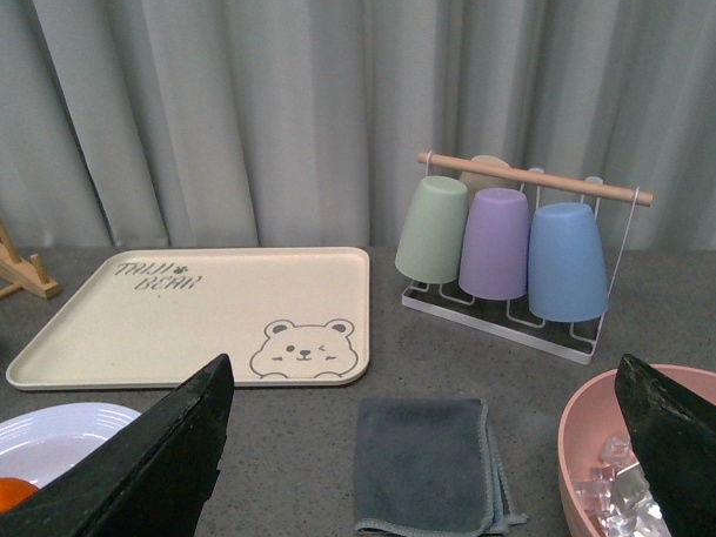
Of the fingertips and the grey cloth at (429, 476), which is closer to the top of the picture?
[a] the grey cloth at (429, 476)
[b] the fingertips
b
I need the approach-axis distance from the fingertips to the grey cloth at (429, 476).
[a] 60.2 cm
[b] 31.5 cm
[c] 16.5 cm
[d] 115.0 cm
c
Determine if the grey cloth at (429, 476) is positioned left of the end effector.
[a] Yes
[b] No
b
